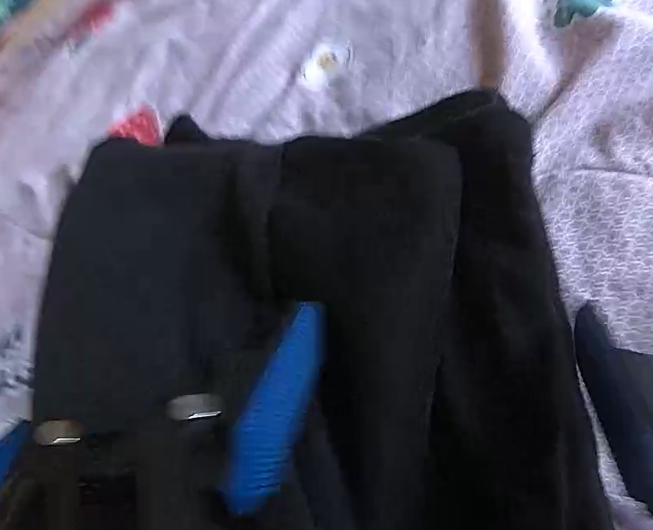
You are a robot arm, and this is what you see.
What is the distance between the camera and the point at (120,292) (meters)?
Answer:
The camera is 0.170 meters from the point at (120,292).
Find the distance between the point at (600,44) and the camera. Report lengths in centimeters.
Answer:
Around 16.8 centimeters.
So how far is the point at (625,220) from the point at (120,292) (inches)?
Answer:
About 7.1 inches, straight-line.
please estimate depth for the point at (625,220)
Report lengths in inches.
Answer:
About 5.8 inches from the camera.
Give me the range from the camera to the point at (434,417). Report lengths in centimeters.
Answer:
About 11.9 centimeters.
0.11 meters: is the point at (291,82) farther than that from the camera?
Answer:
yes
